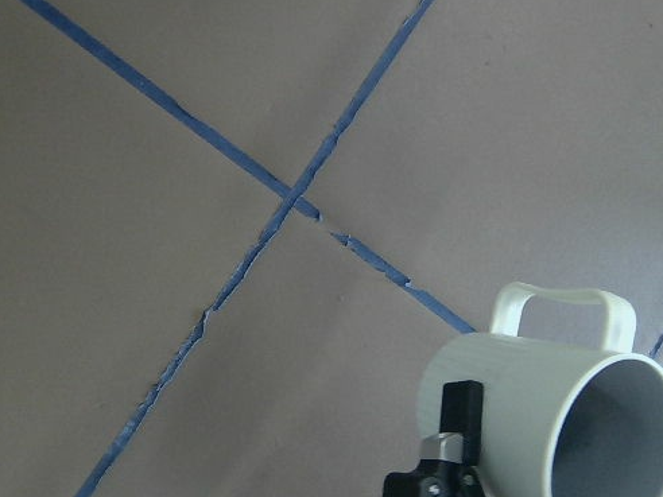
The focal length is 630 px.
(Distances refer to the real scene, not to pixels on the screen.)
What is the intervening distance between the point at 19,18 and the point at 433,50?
0.983ft

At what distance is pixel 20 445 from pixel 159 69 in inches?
10.90

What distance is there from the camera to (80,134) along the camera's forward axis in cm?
41.1

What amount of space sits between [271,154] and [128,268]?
0.434ft

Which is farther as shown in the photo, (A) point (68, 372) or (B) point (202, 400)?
(B) point (202, 400)

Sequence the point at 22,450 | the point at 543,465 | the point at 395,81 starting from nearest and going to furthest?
1. the point at 543,465
2. the point at 22,450
3. the point at 395,81

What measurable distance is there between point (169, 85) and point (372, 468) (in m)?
0.347

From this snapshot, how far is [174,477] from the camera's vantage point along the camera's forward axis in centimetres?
46.5

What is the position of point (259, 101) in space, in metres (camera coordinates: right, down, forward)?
(-0.052, -0.107, 0.454)

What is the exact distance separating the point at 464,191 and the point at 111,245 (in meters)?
0.285

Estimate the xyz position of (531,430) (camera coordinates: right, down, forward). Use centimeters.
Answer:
(8.2, 7.5, 26.1)

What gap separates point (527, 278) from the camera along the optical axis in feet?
1.848

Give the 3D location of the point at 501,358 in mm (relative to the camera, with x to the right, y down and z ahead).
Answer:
(78, 51, 291)

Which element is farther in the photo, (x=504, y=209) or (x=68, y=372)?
(x=504, y=209)

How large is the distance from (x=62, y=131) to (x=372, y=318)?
10.68 inches

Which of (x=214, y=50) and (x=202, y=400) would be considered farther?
(x=202, y=400)

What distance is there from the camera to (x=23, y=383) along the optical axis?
417mm

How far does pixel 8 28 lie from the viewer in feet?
1.273

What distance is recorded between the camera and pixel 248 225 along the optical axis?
1.517ft

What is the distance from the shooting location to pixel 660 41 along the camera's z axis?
0.583m

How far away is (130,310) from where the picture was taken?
1.436 feet

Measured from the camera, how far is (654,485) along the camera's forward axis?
28.9 cm

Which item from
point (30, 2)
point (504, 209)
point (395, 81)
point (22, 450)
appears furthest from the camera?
point (504, 209)
